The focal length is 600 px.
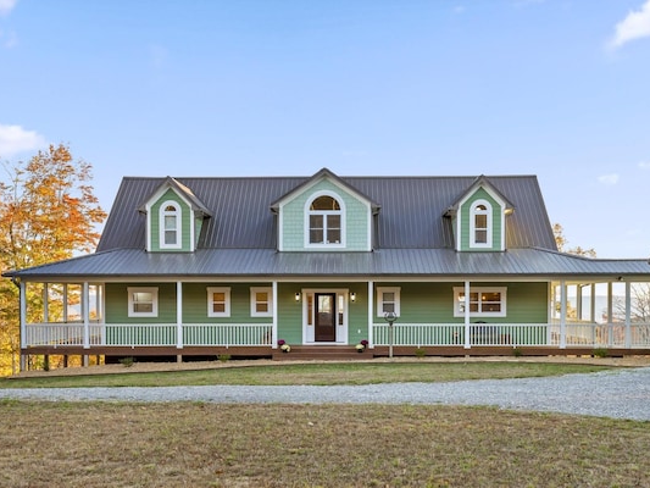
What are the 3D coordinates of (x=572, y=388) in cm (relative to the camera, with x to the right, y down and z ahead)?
(506, 295, 1238)

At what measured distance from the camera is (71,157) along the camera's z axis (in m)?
30.0

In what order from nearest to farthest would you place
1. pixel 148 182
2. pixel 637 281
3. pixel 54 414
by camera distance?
pixel 54 414 < pixel 637 281 < pixel 148 182

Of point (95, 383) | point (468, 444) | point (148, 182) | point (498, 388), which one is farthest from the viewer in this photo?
point (148, 182)

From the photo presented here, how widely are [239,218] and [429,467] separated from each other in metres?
18.2

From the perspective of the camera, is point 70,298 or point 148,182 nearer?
point 148,182

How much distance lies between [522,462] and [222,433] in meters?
3.78

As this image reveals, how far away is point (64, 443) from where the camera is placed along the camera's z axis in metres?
7.47

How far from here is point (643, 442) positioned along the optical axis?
7501 mm

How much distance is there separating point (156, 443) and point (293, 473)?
84.7 inches

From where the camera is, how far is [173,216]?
22327mm

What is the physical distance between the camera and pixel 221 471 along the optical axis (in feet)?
20.7

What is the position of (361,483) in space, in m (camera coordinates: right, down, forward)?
(0.36, 2.34, 5.91)

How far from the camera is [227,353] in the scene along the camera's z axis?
20.0 metres

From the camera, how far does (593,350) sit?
64.6 ft

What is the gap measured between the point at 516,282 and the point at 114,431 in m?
16.5

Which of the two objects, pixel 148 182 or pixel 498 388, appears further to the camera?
pixel 148 182

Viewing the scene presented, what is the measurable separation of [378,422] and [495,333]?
505 inches

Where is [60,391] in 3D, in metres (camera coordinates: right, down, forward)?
(-5.49, 3.05, 12.53)

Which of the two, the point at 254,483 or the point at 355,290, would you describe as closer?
the point at 254,483

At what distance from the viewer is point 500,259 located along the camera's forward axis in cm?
2113

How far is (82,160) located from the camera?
98.9 ft

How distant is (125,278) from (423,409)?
514 inches
